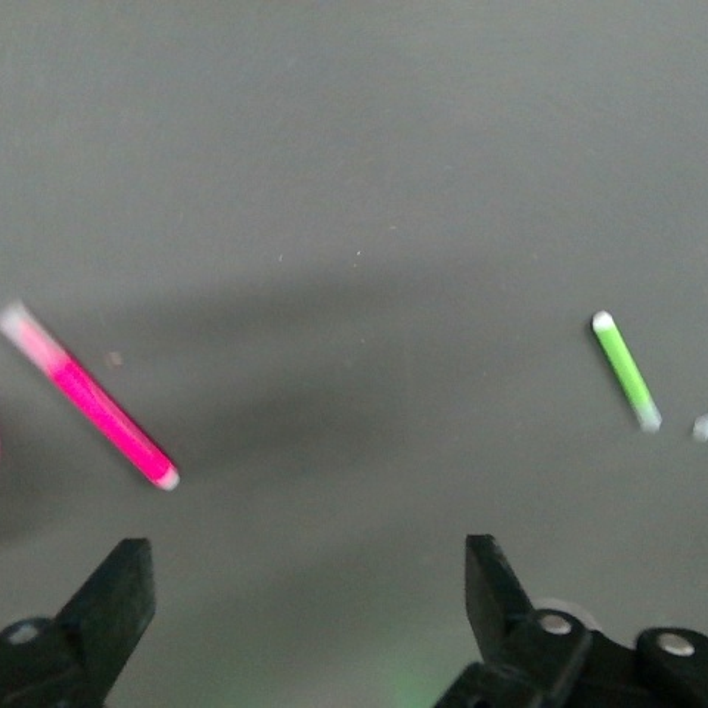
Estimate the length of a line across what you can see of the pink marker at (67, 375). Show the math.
Real span ≈ 13.9 cm
Endpoints: (5, 309), (173, 487)
Span in pixels = √((173 − 5)² + (487 − 309)²) = 245 px
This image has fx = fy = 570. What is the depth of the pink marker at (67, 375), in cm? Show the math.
Distance from the camera = focal length × real span ÷ span in pixels = 570 × 13.9 ÷ 245 = 32.3 cm
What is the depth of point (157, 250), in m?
0.313
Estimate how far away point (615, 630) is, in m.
0.583
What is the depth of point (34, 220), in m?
0.287
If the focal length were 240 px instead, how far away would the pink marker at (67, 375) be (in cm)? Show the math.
Distance from the camera = focal length × real span ÷ span in pixels = 240 × 13.9 ÷ 245 = 13.6 cm
